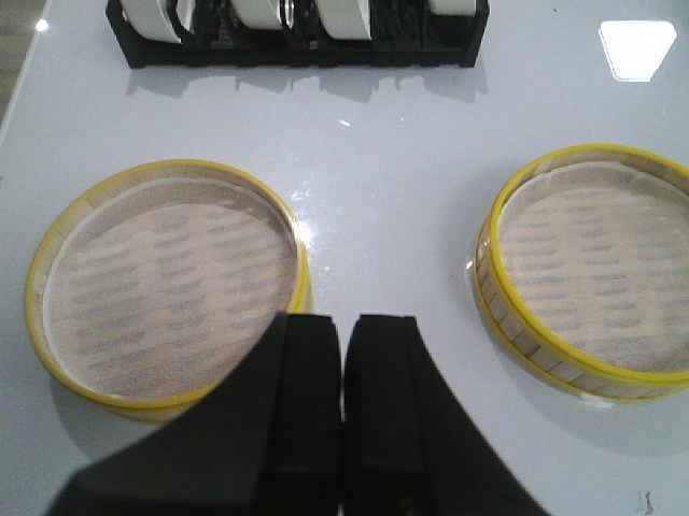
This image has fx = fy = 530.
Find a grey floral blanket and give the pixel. not in frame
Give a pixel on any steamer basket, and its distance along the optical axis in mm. (589, 281), 450 mm
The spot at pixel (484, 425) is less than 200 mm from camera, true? no
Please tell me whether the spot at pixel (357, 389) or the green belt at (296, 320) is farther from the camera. green belt not found
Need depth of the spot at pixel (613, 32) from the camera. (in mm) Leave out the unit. 646
